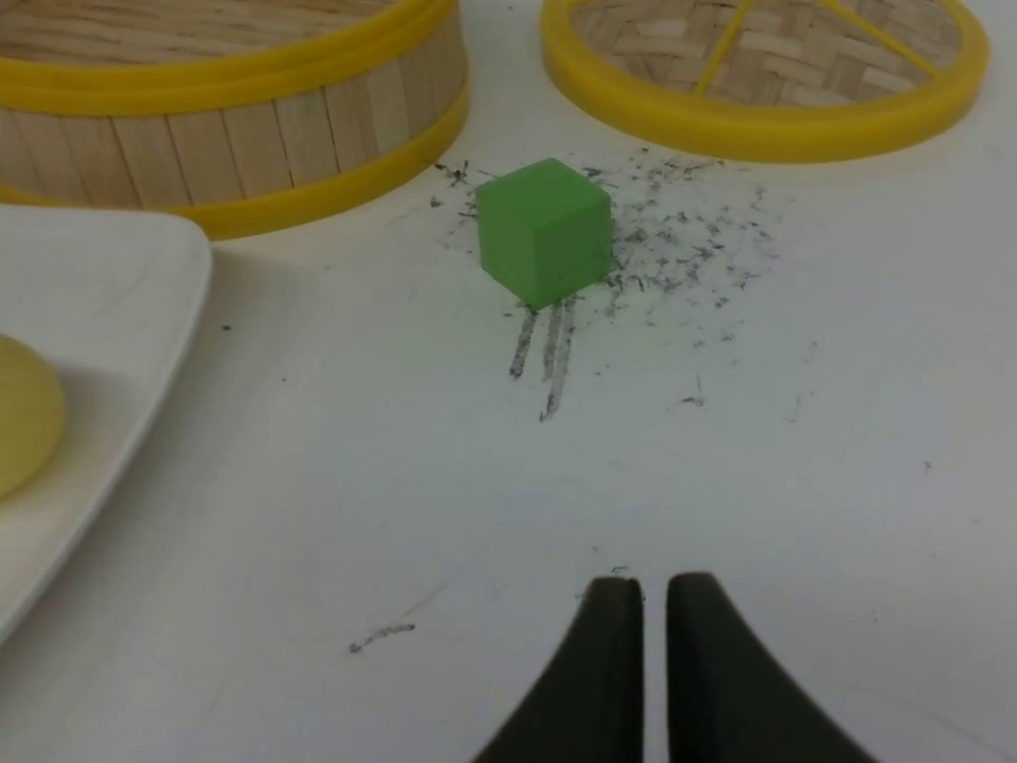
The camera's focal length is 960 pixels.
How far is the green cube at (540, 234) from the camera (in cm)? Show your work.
Real size ≈ 5.0 cm
Edge pixels: (481, 258), (610, 207)
Apparent size = √((610 - 481)² + (258 - 207)²) = 139 px
Depth = focal length · real size / apparent size = 960 · 5.0 / 139 = 34.5 cm
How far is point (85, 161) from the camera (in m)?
0.33
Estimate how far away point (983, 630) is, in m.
0.24
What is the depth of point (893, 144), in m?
0.42
